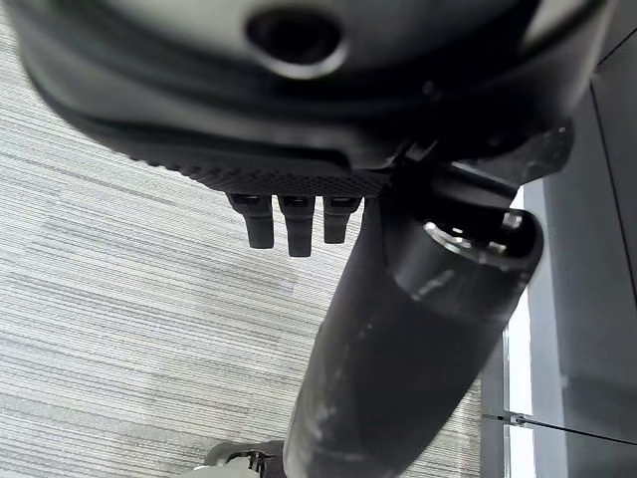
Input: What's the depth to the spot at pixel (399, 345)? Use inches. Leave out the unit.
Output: 2.4
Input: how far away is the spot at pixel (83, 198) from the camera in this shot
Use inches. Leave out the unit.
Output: 22.4
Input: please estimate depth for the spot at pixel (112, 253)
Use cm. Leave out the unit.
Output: 55.2
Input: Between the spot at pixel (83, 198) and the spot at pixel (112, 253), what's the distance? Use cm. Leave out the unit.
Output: 12.4
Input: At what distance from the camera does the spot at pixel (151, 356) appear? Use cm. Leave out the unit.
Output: 51.6
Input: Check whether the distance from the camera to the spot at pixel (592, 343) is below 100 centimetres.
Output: Yes.
